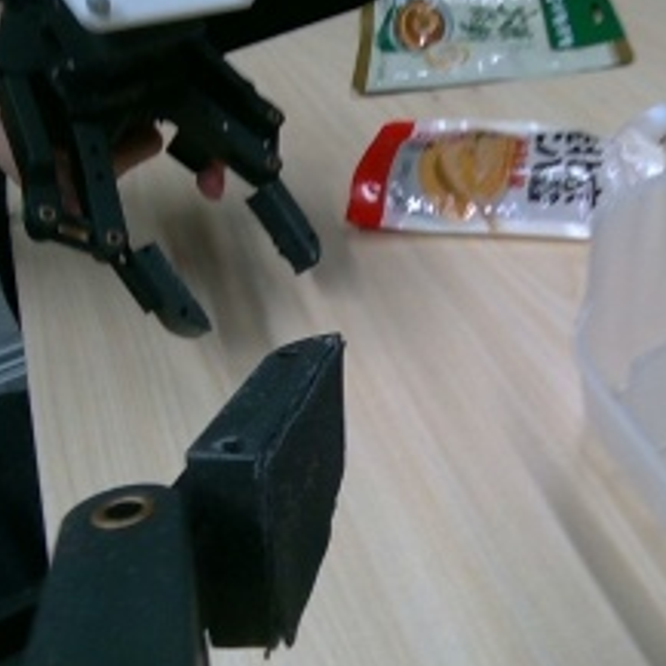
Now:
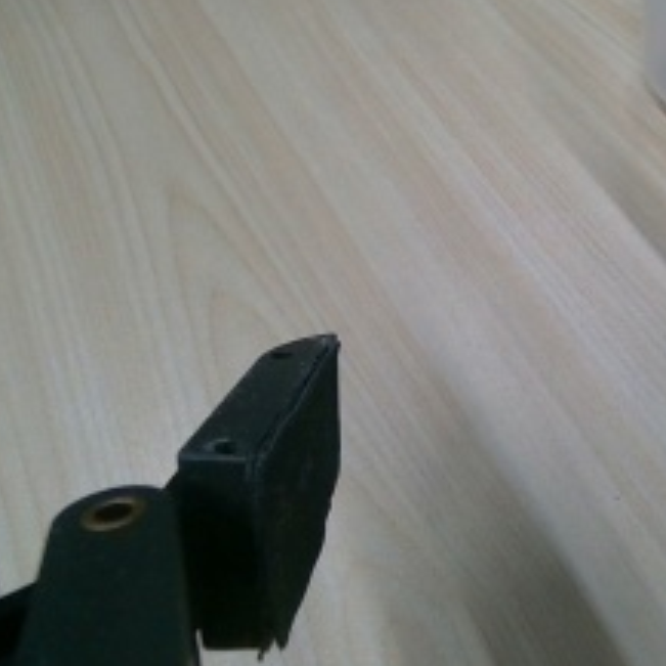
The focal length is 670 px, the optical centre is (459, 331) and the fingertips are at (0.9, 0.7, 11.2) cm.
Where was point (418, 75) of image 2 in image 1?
[421, 399]
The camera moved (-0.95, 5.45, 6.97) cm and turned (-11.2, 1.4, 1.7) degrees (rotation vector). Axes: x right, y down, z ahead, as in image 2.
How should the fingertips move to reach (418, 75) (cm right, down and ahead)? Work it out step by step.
Same point in image 1: (421, 399)
Lens distortion: small
Corrected for the turn = (421, 399) rotated by (11.2, -1.4, -1.7) degrees = (405, 269)
Disparity in y = 269 - 75 = 194 px
Pixels from centre = 269 - 331 = -62 px
Depth = (focal length * move down - pixels from centre * move ahead) / disparity = (670 * 5.45 - (-62) * 6.97) / 194 = (3651.5 - (-432.14)) / 194 = 4083.64 / 194 = 21.0 cm
Right of the camera = (x - centre x) * depth / focal length = (418 - 459) * 21.0 / 670 = -1.3 cm
Down from the camera = (y - centre y) * depth / focal length = (75 - 331) * 21.0 / 670 = -8.0 cm
From the fingertips = (right, down, depth) - fingertips = (-1.3, -8.0, 21.0) - (0.9, 0.7, 11.2) = (-2.2, -8.7, 9.8) cm
Is that point where the fingertips would close? no
